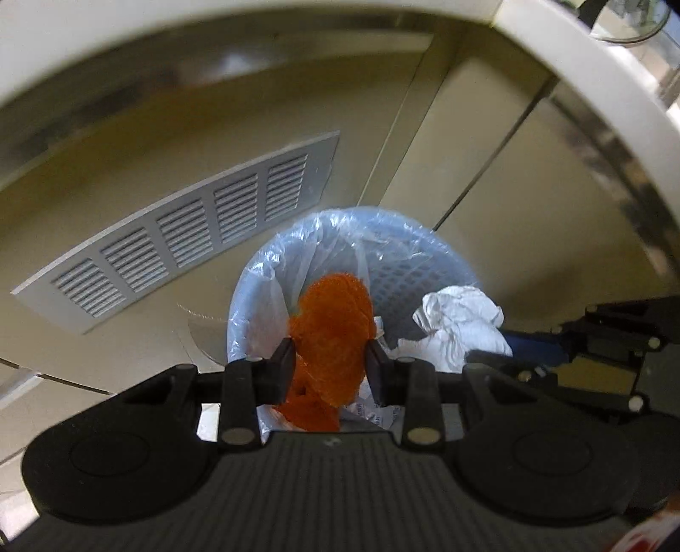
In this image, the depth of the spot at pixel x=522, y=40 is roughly 13 centimetres.
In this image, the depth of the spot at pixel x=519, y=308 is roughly 26 centimetres.
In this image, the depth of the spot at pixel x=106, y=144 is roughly 9 centimetres.
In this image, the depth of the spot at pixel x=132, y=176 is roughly 12 centimetres.
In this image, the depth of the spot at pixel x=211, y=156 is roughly 14 centimetres.
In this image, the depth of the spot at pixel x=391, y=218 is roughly 29 centimetres.
